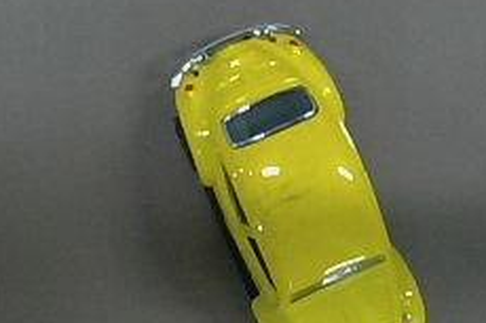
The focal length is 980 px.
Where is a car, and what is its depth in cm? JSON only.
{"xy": [260, 121], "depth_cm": 26.8}
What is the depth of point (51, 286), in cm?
29.9
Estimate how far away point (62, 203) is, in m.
0.296
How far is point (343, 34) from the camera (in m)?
0.300
